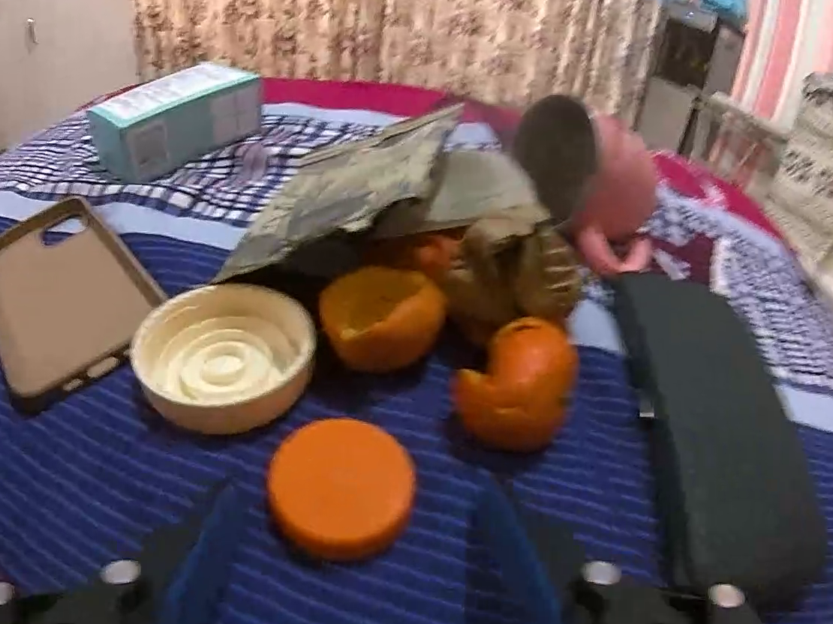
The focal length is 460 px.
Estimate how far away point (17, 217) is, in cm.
22.4
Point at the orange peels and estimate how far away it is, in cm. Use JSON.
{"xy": [515, 385], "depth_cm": 12.6}
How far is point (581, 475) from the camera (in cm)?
13.3
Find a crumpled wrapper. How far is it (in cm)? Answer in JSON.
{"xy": [350, 198], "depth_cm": 15.2}
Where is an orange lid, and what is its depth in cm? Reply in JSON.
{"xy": [341, 487], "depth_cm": 11.7}
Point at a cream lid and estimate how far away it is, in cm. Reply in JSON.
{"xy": [223, 367], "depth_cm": 15.6}
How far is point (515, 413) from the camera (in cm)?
12.5
